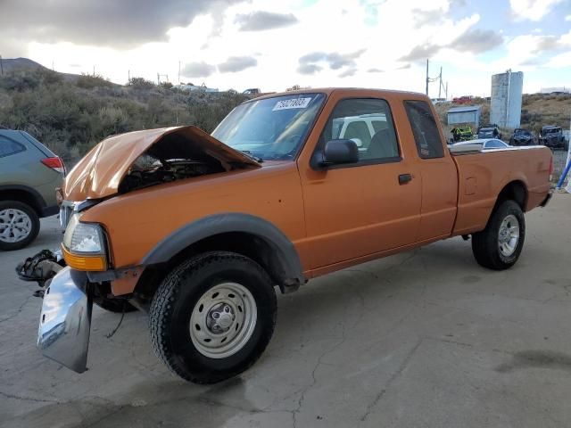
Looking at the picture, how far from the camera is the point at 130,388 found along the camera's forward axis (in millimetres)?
3143

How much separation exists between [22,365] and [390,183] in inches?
126

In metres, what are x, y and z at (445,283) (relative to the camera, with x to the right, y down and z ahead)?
(1.70, 0.74, 5.02)

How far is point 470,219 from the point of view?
15.9 feet

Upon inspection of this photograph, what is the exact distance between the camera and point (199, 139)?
3.12 m

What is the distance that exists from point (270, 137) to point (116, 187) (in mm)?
1447

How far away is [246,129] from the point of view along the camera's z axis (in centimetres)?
418

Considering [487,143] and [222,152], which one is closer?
[222,152]

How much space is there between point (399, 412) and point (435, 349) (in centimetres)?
88

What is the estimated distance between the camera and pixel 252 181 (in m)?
3.20

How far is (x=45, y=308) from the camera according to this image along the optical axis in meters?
2.92

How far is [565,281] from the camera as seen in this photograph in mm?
4945

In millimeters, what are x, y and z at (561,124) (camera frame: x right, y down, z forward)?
(28680, -9313, 48969)

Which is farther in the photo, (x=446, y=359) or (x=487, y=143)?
(x=487, y=143)

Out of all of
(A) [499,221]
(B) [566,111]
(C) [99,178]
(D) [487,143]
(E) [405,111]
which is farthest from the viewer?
(B) [566,111]

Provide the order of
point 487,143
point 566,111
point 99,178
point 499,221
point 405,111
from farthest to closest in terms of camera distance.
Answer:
point 566,111
point 487,143
point 499,221
point 405,111
point 99,178

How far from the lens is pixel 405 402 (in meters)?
2.84

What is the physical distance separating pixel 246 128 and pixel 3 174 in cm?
461

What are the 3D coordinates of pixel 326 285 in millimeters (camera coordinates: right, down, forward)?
(436, 771, 5059)

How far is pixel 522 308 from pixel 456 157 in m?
1.53

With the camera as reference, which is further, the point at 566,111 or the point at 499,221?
the point at 566,111

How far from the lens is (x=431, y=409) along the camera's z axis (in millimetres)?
2764

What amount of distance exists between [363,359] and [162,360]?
1.41 m
